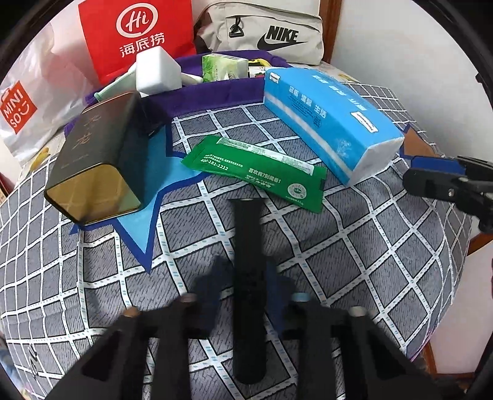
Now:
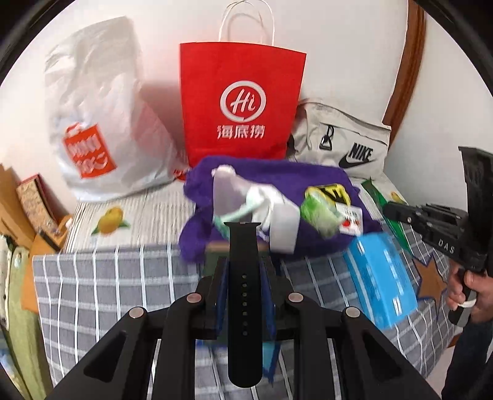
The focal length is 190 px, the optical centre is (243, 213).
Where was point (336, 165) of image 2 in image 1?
[254, 48]
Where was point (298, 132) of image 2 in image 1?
[205, 32]
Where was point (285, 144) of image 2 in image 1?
[191, 43]
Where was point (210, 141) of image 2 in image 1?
[116, 62]
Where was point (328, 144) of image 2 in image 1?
[239, 31]
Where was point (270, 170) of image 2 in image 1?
hidden
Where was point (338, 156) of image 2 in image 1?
[254, 39]
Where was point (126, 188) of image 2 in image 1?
[49, 124]
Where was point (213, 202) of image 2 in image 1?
hidden
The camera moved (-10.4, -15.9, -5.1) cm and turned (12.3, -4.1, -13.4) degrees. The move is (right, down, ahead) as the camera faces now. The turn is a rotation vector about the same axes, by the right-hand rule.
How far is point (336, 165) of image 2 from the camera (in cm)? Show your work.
Match in image 1: (254, 48)
Lens distortion: too large to triangulate
Estimated depth ≈ 41.8 cm
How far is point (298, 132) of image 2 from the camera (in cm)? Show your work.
Match in image 1: (205, 32)
Lens distortion: too large to triangulate
Estimated depth ≈ 41.0 cm
